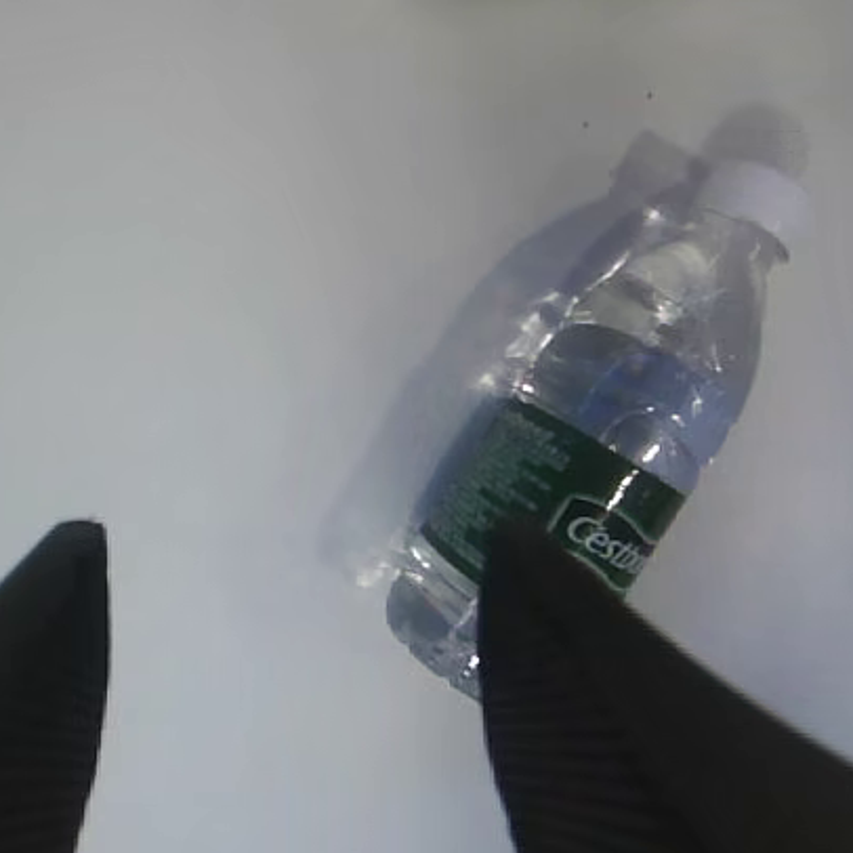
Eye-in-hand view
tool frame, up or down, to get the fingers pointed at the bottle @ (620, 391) down
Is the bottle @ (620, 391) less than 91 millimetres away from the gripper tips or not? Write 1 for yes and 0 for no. 0
